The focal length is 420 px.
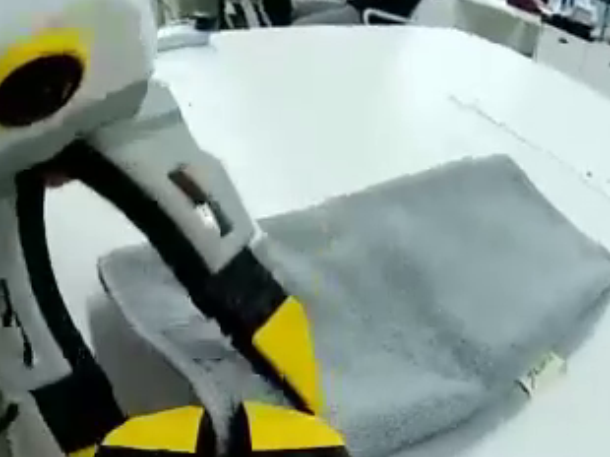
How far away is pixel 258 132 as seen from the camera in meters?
0.405

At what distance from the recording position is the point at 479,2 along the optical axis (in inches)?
101.83

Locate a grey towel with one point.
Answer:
[426,282]

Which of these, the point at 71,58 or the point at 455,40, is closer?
the point at 71,58

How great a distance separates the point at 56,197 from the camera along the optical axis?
29.4cm

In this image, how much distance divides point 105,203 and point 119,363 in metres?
0.150

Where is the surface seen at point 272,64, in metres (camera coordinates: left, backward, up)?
(0.042, -0.600, 0.251)

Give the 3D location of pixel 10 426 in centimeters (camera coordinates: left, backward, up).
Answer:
(13.6, -14.7, -10.0)

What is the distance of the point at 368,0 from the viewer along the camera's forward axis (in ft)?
6.713

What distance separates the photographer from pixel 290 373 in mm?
140

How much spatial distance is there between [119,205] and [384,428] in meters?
0.134

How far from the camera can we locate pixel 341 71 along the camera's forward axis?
59.4cm

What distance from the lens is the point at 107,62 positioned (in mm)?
79

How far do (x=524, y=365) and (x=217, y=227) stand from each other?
0.552ft

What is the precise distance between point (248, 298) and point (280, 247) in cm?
11.3

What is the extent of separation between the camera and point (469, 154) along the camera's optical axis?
0.418 meters

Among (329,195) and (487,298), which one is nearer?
(487,298)
